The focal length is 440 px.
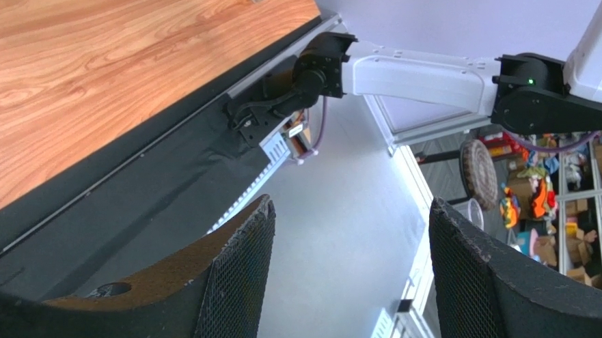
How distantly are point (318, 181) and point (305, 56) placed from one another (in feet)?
0.771

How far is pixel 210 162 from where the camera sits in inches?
22.22

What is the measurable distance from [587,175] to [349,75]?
5.176 m

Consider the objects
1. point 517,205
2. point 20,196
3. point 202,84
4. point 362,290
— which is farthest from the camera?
point 517,205

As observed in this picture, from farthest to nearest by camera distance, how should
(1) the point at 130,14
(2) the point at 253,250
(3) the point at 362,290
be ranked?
1. (3) the point at 362,290
2. (1) the point at 130,14
3. (2) the point at 253,250

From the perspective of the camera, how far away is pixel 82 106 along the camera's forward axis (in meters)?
0.461

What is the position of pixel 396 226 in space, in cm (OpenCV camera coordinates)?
(19.7, 11.7, 89.7)

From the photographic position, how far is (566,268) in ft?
12.512

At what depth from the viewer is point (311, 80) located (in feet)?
1.848

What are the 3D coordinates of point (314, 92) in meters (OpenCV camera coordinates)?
(0.019, -0.101, 0.582)

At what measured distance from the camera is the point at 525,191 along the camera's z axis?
4.013m

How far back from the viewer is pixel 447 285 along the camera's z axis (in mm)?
114

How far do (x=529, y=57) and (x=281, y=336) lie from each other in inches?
18.69

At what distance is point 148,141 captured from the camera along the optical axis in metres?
0.512

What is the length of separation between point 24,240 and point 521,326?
0.432 m

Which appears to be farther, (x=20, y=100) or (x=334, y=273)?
(x=334, y=273)

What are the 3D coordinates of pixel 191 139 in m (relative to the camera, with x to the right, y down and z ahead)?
(-0.129, -0.036, 0.551)

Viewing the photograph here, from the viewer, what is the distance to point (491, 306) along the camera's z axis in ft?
0.261

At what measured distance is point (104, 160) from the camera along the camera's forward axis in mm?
470

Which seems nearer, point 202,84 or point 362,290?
point 202,84

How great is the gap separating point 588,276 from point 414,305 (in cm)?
386.0

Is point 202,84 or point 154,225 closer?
point 154,225

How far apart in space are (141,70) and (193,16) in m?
0.121
